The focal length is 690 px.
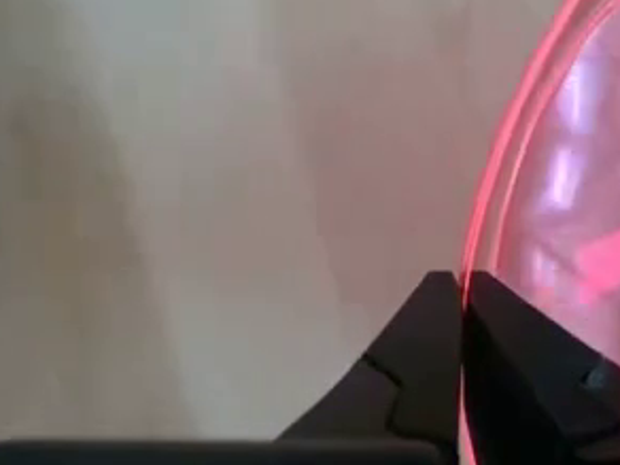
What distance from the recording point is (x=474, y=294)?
0.095 metres

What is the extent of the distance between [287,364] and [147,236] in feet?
0.166

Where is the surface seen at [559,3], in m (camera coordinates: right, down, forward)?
(0.076, -0.070, 0.197)

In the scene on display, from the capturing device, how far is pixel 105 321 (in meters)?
0.172

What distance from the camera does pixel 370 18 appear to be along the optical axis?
0.590ft

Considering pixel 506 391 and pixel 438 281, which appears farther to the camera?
pixel 438 281

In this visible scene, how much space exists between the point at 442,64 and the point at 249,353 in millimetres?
95

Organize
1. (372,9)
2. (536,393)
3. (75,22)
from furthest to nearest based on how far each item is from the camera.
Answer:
1. (372,9)
2. (75,22)
3. (536,393)

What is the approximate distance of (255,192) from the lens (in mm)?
178

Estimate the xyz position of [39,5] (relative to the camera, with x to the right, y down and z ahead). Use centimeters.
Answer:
(-5.9, -5.1, 15.6)

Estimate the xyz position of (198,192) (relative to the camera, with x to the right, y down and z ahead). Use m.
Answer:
(-0.027, -0.010, 0.174)

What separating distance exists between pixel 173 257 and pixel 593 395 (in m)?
0.126

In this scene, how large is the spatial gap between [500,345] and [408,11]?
128 mm

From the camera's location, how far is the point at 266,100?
17.5 centimetres

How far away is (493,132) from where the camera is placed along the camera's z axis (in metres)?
0.197

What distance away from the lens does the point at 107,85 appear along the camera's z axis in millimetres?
163

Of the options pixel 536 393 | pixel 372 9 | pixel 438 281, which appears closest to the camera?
pixel 536 393

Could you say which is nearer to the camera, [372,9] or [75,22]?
[75,22]

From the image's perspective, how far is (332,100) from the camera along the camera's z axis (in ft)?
0.592

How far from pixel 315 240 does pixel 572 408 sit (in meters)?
0.126

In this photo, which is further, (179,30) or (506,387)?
(179,30)

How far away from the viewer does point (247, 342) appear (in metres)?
0.184
